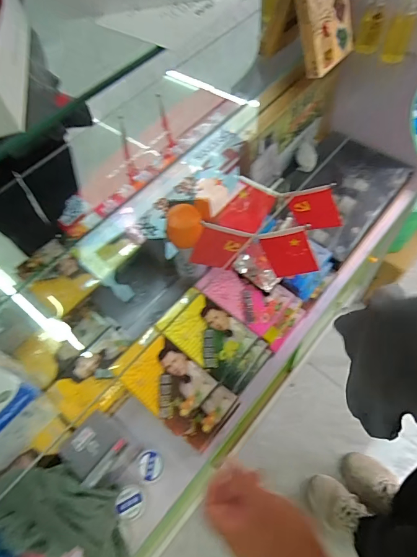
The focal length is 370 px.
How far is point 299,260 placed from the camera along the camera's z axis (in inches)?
24.49

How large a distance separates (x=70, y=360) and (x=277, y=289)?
40.5cm

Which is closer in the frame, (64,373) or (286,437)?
(64,373)

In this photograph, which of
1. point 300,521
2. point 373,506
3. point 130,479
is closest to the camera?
point 300,521

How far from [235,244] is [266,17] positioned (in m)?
0.368

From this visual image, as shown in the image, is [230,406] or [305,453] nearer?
[230,406]

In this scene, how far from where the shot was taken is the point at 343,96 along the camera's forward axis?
0.770 m

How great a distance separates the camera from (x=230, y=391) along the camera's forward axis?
2.135 ft

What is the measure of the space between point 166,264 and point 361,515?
83.5 cm

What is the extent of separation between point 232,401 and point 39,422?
308 millimetres

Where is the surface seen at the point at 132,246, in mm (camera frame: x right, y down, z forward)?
(-157, -67, 773)

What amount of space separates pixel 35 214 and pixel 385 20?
1.122 m

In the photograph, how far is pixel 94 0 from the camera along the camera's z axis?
23.0cm

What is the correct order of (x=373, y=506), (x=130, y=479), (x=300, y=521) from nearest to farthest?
(x=300, y=521)
(x=130, y=479)
(x=373, y=506)

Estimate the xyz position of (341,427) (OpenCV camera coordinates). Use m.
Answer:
(0.425, 0.473, 1.202)

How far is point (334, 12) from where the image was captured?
23.35 inches

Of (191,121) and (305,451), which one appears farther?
(305,451)

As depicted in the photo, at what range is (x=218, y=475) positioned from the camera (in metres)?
0.452

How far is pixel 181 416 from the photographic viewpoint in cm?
60.9

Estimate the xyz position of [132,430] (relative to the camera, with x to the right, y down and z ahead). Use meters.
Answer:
(-0.137, 0.272, 0.682)

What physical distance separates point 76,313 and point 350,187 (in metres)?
0.643

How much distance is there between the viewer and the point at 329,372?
4.278 ft

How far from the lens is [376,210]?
79.7cm
